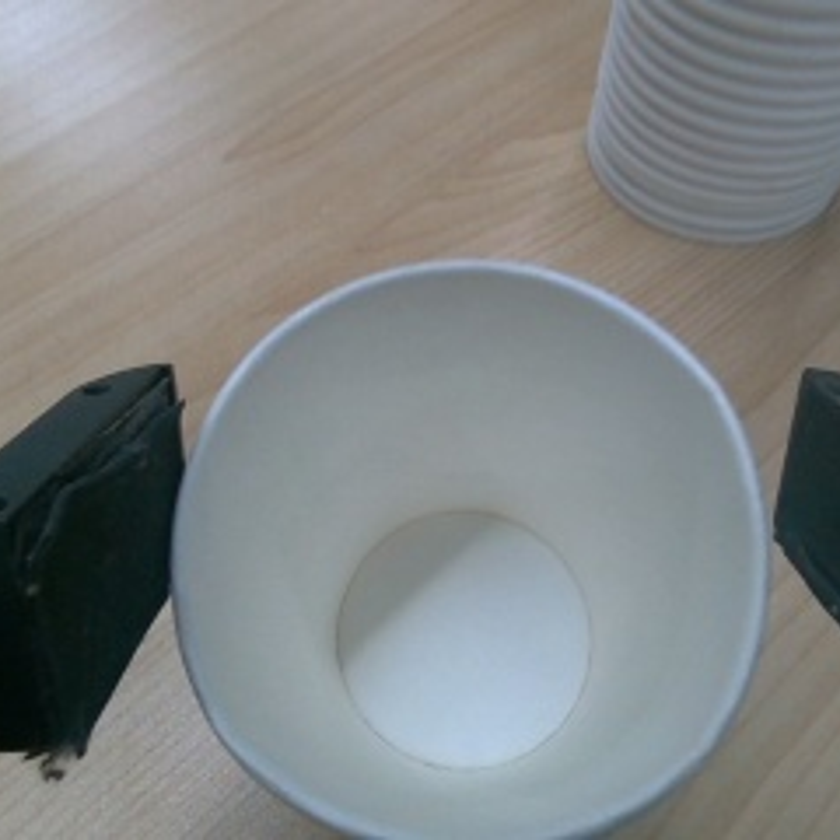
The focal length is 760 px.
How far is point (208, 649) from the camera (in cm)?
8.8
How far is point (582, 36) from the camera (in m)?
0.245
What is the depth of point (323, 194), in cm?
21.9
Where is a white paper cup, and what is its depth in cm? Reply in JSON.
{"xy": [470, 526], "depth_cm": 17.0}
